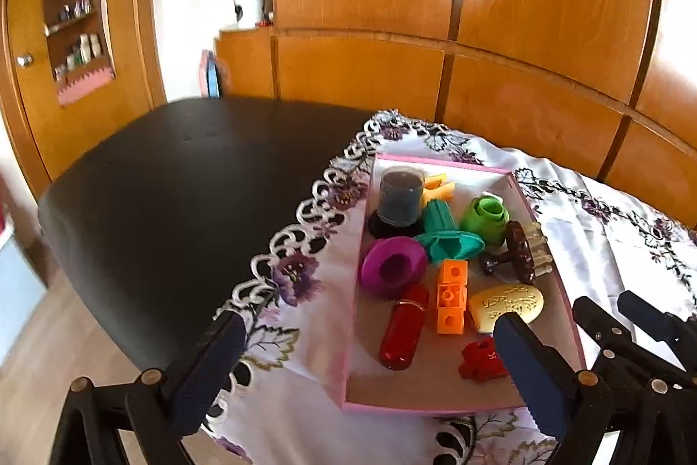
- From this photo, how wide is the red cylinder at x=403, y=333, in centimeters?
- 2.6cm
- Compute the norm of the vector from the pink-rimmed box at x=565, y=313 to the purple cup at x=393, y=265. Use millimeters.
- 167mm
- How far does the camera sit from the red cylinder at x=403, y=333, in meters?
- 0.208m
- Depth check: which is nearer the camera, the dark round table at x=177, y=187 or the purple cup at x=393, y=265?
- the purple cup
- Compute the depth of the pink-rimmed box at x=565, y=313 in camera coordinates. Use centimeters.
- 22.0cm
